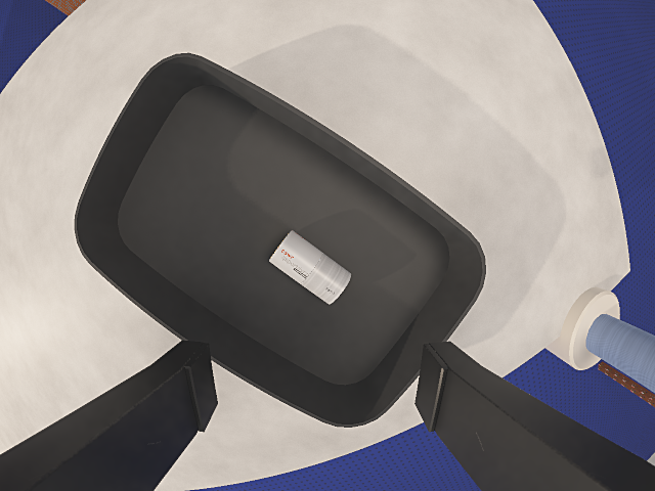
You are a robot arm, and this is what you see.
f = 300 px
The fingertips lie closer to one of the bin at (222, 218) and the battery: the battery.
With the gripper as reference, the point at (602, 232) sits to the right.
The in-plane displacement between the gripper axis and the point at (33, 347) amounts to 34.9 cm to the left and 9.5 cm down.
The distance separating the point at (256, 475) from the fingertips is 26.4 cm.
